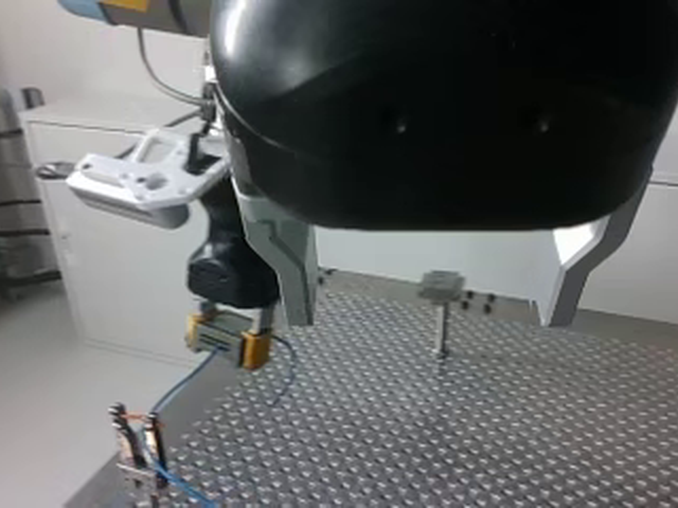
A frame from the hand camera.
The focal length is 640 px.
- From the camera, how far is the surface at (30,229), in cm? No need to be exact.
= 222
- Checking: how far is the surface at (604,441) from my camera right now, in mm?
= 616
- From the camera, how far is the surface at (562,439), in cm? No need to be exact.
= 62
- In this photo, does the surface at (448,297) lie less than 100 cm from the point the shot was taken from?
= yes
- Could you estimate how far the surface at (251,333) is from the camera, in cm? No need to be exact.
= 50
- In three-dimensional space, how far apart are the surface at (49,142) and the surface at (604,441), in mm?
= 1572
